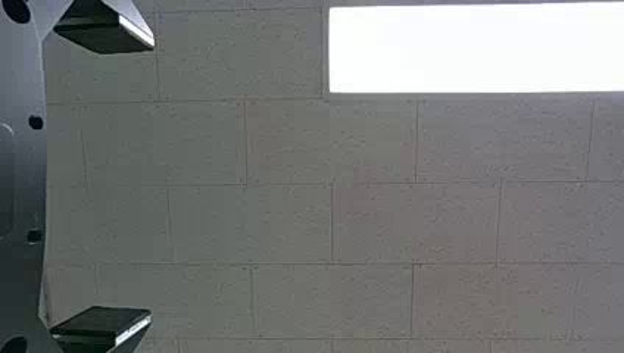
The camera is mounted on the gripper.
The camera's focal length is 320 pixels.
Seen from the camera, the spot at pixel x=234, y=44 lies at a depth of 1079 millimeters.
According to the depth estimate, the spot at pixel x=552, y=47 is 1055 millimeters from the camera.
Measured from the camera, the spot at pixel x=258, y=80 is 1091 millimeters away.
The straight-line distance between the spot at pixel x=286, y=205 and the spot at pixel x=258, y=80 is 447 millimeters.
